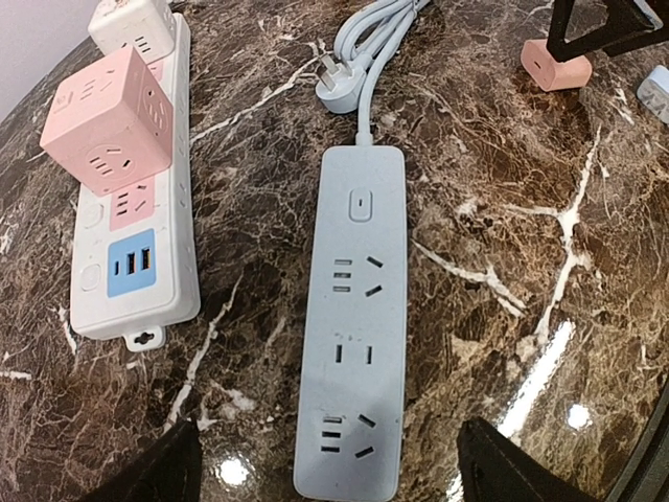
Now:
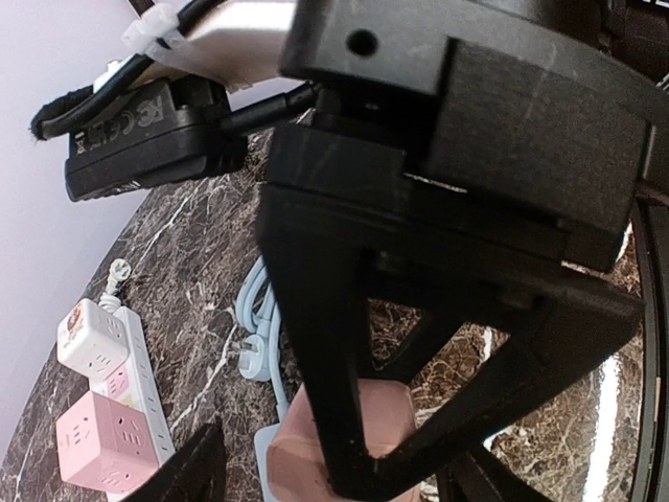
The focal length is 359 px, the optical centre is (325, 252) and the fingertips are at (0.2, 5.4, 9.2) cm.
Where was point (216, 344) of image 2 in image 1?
[285, 69]
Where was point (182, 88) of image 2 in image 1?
out of view
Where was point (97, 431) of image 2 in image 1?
[124, 81]
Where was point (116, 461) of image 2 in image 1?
[129, 129]
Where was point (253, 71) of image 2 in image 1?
out of view
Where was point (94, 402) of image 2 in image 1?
[132, 55]
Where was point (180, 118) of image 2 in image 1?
out of view
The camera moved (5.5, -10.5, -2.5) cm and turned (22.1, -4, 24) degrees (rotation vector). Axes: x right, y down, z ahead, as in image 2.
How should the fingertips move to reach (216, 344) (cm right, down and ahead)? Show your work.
In image 1: (285, 69)
Lens distortion: too large to triangulate
Depth ≈ 32.1 cm
Right of the camera ≈ -10.3 cm
Down from the camera ≈ 8.7 cm
From the fingertips = (right, down, depth) − fingertips = (-10.3, 8.7, 32.1) − (0.2, 5.4, 9.2) = (-10.5, 3.3, 22.9) cm
Is that point where the fingertips would close? no
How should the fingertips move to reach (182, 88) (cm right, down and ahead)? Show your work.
In image 1: out of view, so can't triangulate
Depth ≈ 7.7 cm
Right of the camera ≈ -3.5 cm
Down from the camera ≈ -4.0 cm
From the fingertips = (right, down, depth) − fingertips = (-3.5, -4.0, 7.7) − (0.2, 5.4, 9.2) = (-3.7, -9.4, -1.5) cm
Is that point where the fingertips would close? no
